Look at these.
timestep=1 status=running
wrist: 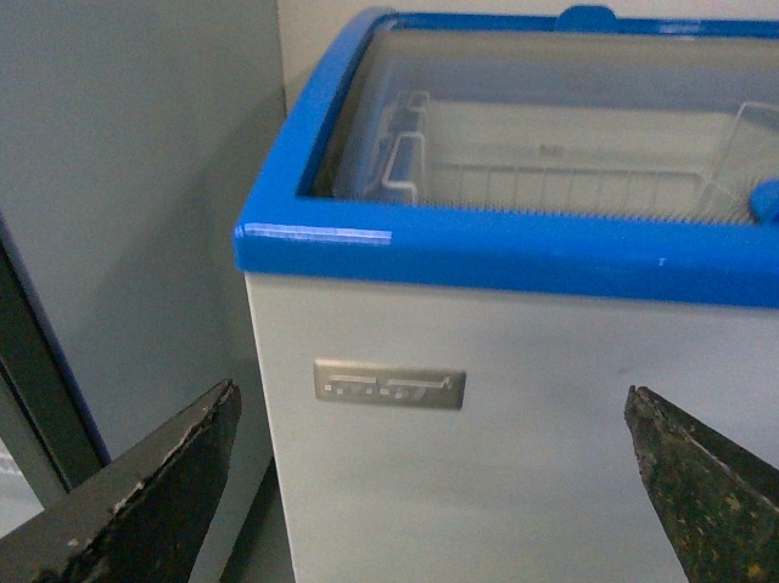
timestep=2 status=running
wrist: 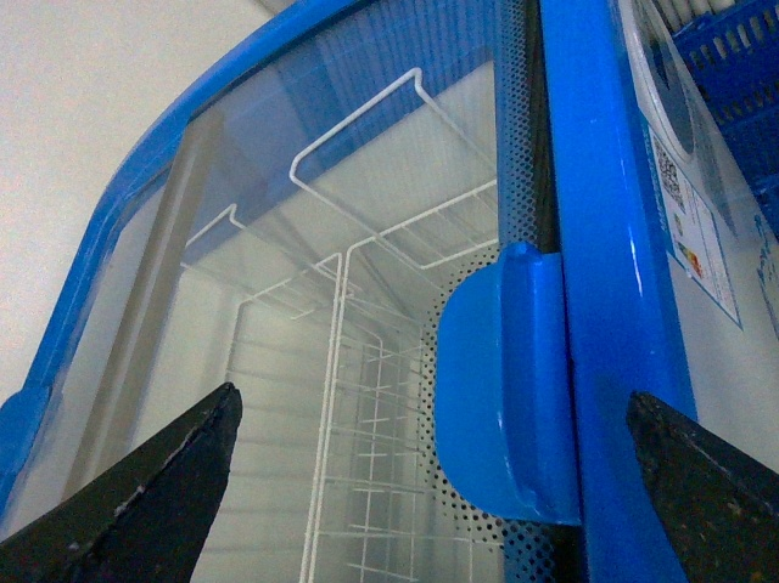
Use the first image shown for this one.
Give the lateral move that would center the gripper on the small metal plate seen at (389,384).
Left 0.8cm

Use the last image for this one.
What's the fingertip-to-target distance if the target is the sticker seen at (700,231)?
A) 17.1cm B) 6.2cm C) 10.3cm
A

